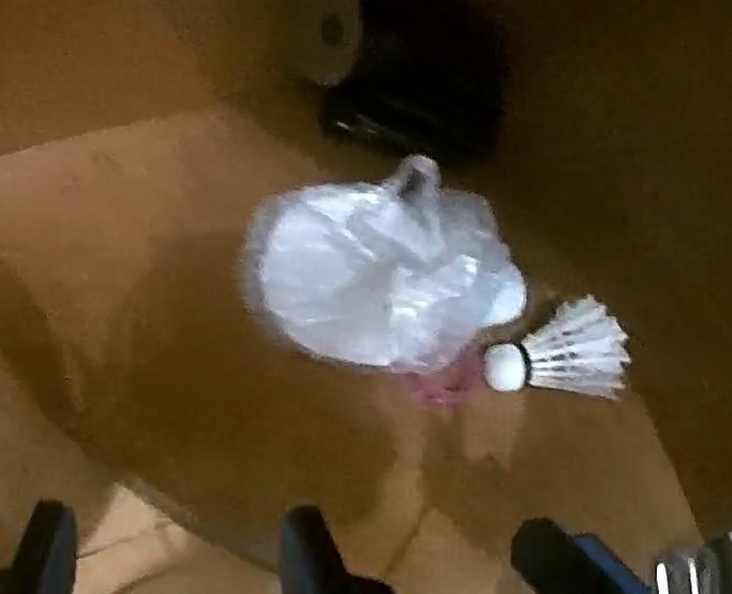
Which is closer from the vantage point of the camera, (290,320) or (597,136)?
(290,320)

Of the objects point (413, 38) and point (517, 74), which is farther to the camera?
point (517, 74)

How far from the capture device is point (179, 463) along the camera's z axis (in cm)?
27.7

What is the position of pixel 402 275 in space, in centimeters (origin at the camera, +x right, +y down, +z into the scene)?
(1.7, -1.0, 31.2)

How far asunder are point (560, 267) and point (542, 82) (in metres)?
0.12

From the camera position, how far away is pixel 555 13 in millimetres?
362

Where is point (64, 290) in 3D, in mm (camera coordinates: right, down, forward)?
(-147, -5, 296)

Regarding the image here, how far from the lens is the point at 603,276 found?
1.382ft

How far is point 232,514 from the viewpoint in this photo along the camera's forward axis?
0.28 meters

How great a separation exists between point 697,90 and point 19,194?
0.38m

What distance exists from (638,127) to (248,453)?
28.9 centimetres

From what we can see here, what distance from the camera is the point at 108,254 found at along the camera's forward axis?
1.038 ft

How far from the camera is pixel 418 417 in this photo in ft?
1.11

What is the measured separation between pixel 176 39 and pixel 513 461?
0.30 meters

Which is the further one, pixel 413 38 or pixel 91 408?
pixel 413 38

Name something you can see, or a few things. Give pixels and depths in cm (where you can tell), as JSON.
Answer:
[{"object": "white shuttlecock", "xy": [566, 354], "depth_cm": 35.0}, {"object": "crumpled clear plastic bag", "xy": [386, 285]}]

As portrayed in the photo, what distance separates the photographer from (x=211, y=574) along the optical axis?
36.4 centimetres

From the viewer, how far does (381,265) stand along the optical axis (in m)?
0.32
